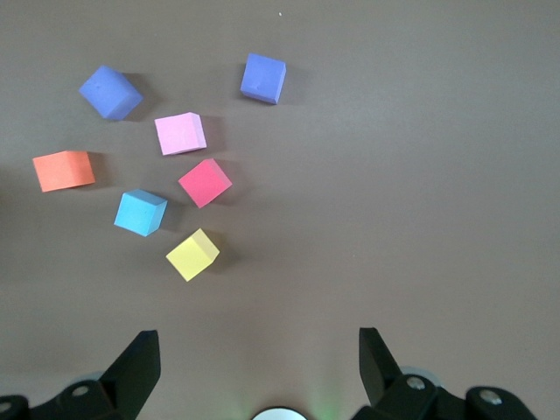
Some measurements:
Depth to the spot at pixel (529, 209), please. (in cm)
62.3 centimeters
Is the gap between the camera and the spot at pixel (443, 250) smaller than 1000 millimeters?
yep
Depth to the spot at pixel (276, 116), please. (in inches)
23.9 inches
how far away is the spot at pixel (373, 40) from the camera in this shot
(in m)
0.579 meters
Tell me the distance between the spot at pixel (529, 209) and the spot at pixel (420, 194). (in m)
0.206 meters
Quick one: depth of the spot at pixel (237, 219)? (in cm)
64.5 centimeters
